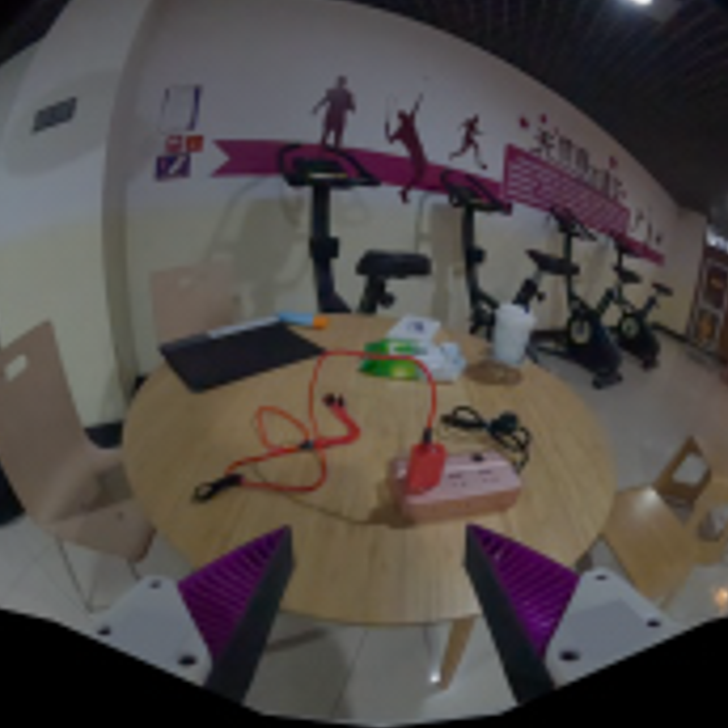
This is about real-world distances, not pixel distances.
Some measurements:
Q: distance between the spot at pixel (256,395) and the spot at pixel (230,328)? approximately 13 in
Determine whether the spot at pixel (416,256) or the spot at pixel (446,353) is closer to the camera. the spot at pixel (446,353)
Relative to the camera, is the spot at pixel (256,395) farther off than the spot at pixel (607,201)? no
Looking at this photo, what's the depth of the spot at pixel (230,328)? approximately 34 in
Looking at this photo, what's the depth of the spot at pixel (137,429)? approximately 19 in
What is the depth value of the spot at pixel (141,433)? approximately 19 in
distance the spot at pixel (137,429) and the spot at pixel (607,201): approximately 189 in
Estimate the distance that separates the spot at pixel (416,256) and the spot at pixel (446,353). approximately 28 in
